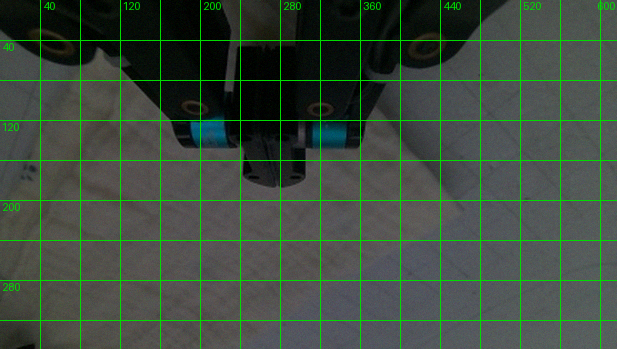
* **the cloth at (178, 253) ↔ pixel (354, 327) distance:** 12 centimeters.
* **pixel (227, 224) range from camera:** 16 centimeters.
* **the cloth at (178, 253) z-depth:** 17 centimeters.
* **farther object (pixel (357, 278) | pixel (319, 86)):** Pixel (357, 278).
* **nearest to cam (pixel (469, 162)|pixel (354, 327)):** Pixel (469, 162).
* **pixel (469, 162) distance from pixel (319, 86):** 10 centimeters.
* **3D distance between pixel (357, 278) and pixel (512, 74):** 12 centimeters.
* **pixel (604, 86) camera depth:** 11 centimeters.
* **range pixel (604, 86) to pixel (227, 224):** 17 centimeters.
